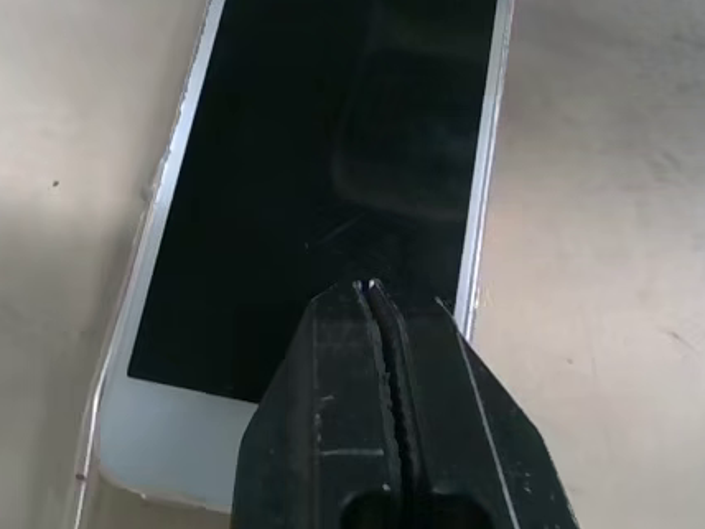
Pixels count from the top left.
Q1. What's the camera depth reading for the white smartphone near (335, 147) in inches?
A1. 4.3

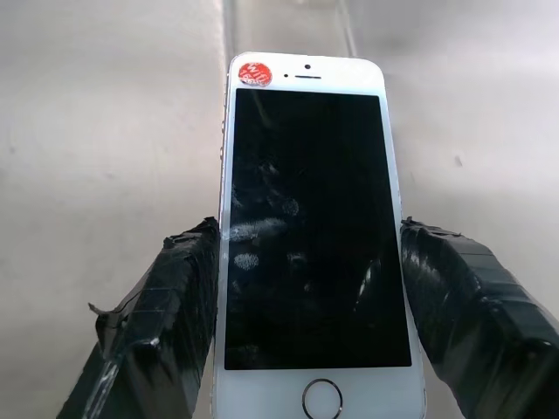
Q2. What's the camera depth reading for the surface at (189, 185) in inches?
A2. 4.7

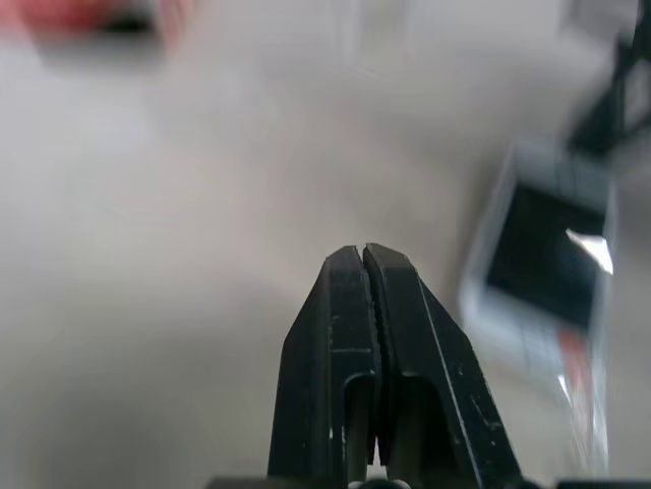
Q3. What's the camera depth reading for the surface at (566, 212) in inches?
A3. 8.3

